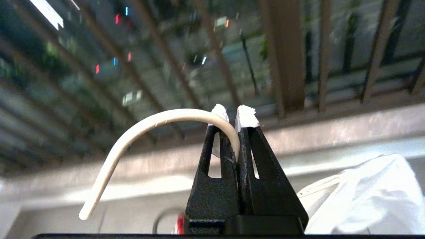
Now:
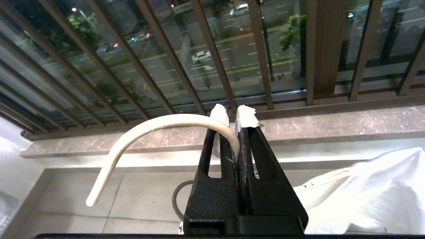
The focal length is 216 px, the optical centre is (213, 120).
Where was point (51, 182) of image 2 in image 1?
[28, 226]
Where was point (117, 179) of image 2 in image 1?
[100, 212]
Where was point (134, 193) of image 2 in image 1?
[119, 225]
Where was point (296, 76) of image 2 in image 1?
[265, 91]
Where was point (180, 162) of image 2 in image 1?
[163, 187]
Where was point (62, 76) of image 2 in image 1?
[31, 113]
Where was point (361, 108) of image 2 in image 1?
[331, 118]
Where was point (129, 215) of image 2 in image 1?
out of view
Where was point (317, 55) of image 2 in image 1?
[281, 72]
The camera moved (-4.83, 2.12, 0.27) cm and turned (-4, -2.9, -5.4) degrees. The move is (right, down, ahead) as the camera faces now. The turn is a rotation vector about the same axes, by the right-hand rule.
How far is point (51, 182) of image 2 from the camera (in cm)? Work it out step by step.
Same point in image 1: (28, 226)
Lens distortion: small
Without the rotation = (28, 226) rotated by (4, 2.9, 5.4) degrees = (43, 188)
Shift in x = 43 - 51 = -8 px, too small to triangulate
Depth by eye ≈ 138.2 cm
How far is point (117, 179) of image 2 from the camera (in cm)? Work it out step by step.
Same point in image 1: (100, 212)
Lens distortion: small
Without the rotation = (100, 212) rotated by (4, 2.9, 5.4) degrees = (109, 183)
Shift in x = 109 - 117 = -8 px, too small to triangulate
Depth by eye ≈ 122.3 cm
